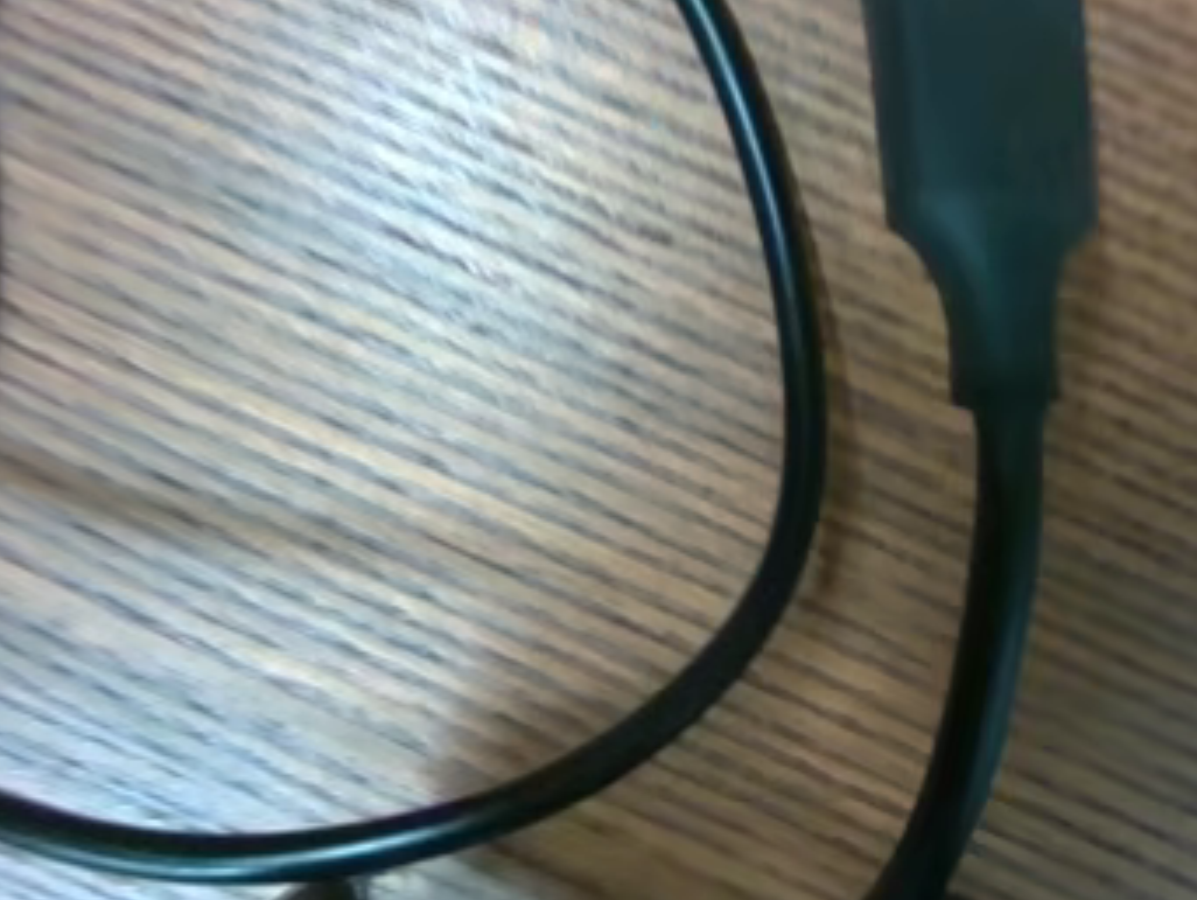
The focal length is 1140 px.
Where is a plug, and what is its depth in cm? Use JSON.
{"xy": [974, 8], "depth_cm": 8.6}
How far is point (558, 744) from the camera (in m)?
0.11
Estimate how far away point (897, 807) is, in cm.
10.8
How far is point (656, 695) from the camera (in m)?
0.11
